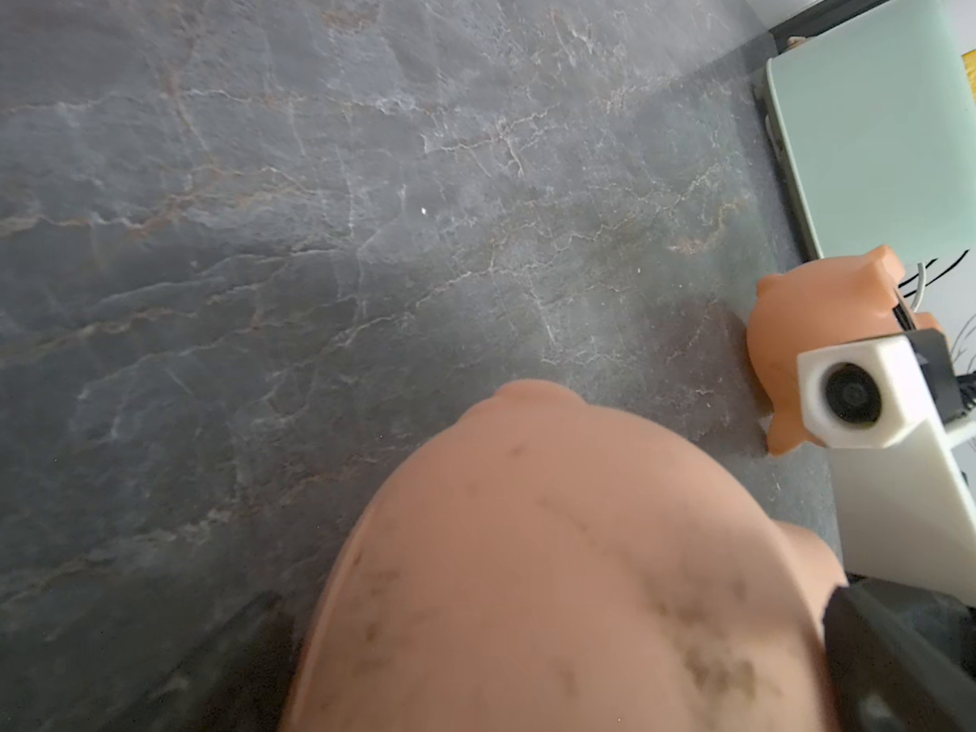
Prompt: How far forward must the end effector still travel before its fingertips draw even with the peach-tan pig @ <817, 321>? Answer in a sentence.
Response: The remaining forward travel before the fingers are even with the peach-tan pig @ <817, 321> is 21.9 cm.

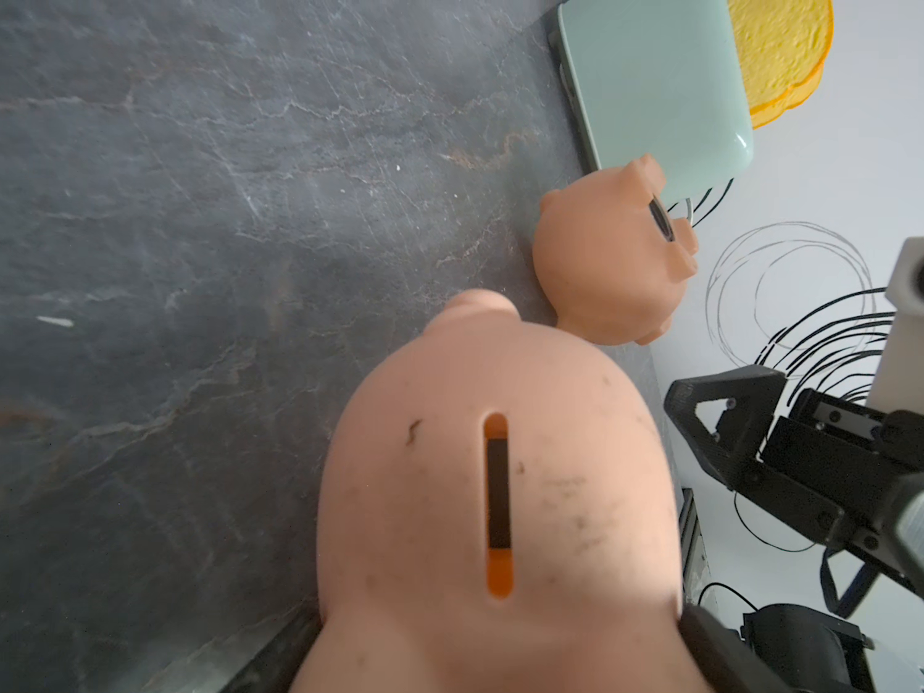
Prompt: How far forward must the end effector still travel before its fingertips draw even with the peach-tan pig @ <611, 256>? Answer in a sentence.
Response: The remaining forward travel before the fingers are even with the peach-tan pig @ <611, 256> is 20.3 cm.

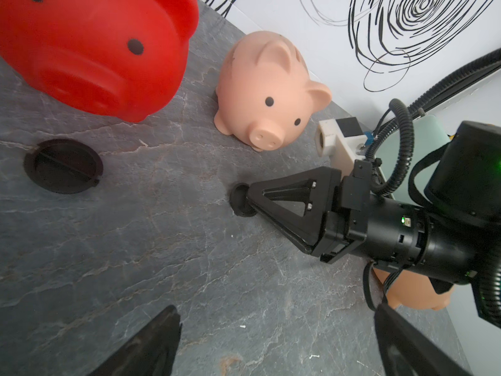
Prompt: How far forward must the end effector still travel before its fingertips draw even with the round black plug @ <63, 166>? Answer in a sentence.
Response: The remaining forward travel before the fingers are even with the round black plug @ <63, 166> is 6.3 cm.

